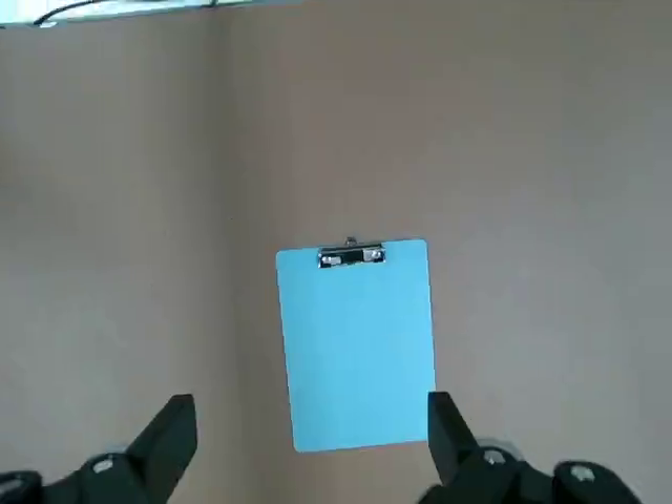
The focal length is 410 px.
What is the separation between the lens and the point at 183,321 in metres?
0.594

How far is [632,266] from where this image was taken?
1.988 feet

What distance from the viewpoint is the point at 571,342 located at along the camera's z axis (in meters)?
0.610

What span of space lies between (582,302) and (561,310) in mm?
34

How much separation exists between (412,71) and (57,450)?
76.0cm

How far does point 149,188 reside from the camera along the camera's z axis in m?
0.581

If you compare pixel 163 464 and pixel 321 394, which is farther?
pixel 321 394

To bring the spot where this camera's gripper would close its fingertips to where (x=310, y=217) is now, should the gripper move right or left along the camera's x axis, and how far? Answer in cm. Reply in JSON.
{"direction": "left", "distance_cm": 3.1}

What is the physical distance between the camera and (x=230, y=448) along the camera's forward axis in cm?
60.4

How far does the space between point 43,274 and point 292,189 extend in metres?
0.381

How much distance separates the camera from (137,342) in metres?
0.594

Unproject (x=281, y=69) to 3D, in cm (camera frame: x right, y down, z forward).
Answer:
(-7.9, -26.2, 57.7)

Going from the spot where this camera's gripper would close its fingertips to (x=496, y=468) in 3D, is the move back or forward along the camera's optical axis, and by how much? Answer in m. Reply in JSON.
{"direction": "back", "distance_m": 0.062}

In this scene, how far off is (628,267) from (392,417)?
0.421 meters

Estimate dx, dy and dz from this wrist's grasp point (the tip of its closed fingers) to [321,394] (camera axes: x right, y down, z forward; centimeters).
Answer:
(-1.5, 15.5, 45.0)

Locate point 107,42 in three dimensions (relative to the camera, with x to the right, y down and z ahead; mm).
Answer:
(-324, -298, 568)

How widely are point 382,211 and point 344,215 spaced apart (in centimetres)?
5.6

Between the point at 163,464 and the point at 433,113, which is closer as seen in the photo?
the point at 163,464

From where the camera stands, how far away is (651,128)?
59.1cm

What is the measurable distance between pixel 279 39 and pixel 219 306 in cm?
39.2

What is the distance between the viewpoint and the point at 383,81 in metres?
0.582

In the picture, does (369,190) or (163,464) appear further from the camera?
(369,190)

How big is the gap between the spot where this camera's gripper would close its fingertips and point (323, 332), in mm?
452

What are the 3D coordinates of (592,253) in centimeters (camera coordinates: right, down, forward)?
(38.2, 0.0, 60.4)

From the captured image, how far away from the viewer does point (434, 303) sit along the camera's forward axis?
0.606 metres
